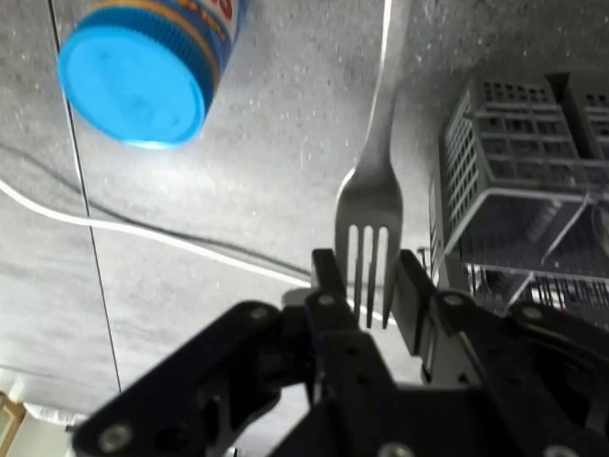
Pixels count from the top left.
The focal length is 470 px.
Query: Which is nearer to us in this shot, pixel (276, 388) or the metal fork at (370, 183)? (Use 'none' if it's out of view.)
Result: Pixel (276, 388).
